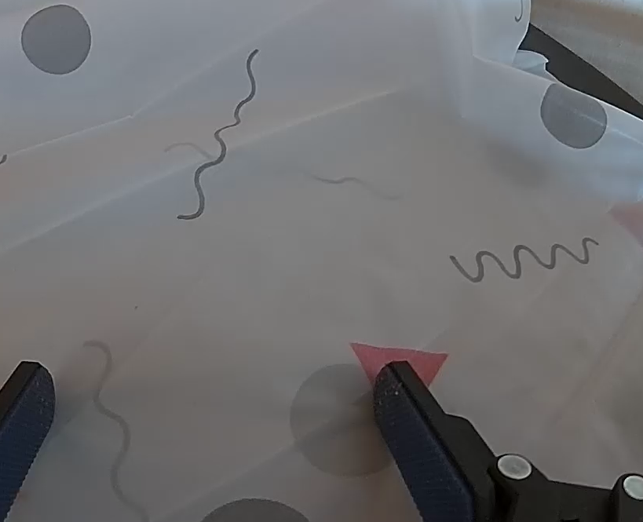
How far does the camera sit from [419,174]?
176 millimetres

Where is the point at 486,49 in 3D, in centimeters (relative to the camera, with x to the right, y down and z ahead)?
(7.9, -9.2, 19.5)

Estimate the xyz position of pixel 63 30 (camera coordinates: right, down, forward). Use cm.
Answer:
(-10.0, -9.4, 15.8)

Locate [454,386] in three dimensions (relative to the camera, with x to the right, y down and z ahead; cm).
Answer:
(3.7, 3.4, 12.5)

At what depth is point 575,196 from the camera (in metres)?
0.185

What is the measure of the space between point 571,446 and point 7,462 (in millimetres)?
139

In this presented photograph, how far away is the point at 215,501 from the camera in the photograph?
3.83 inches

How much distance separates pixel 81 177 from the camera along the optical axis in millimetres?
150

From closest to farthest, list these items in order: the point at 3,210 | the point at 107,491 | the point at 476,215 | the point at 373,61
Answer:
the point at 107,491 < the point at 3,210 < the point at 476,215 < the point at 373,61

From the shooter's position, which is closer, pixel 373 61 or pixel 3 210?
pixel 3 210

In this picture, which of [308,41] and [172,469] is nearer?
[172,469]

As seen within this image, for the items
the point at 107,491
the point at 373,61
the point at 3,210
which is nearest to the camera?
the point at 107,491

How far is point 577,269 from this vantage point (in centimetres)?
15.9

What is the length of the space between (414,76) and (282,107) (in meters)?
0.062

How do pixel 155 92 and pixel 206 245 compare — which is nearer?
pixel 206 245

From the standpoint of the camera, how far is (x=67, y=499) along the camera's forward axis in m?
0.089

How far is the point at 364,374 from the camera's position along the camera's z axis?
0.124 meters

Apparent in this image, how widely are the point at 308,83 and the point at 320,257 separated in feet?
0.272

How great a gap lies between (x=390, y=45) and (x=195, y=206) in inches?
4.32

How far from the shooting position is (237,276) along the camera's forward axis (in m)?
0.136

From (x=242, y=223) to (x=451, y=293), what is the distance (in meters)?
0.068

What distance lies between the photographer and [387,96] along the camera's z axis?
19.8 centimetres

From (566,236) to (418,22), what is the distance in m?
0.105
